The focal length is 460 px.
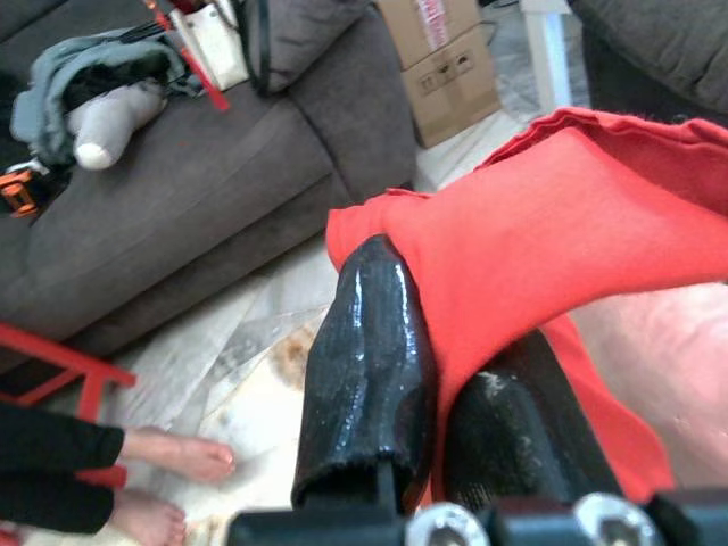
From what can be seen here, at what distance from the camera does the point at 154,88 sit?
3.351ft

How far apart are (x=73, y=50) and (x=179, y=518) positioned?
101.2 cm

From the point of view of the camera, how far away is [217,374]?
43.41 inches

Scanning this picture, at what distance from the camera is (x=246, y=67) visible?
0.948m

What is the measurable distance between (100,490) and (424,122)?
1.111 meters

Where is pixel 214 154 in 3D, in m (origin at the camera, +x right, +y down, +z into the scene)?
(-0.298, -0.220, 0.921)

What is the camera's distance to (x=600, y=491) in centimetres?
6.1

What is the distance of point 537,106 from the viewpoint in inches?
47.37

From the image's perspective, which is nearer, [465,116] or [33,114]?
[33,114]

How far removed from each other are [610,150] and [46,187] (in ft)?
4.453

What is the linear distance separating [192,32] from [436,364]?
105.0 cm

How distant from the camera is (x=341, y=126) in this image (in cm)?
96.5

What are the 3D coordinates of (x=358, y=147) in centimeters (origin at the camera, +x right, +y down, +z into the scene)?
(-0.9, -25.4, 100.4)

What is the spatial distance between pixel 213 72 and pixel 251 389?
2.282 ft

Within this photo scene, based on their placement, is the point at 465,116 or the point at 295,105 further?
the point at 465,116

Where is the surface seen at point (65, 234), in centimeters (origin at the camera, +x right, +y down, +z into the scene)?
(-62.7, -6.0, 96.4)

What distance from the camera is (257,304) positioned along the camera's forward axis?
118.6 cm

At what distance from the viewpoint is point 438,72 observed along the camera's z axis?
1152 mm

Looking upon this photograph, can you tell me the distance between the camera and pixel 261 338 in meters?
1.111

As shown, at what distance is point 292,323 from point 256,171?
369mm
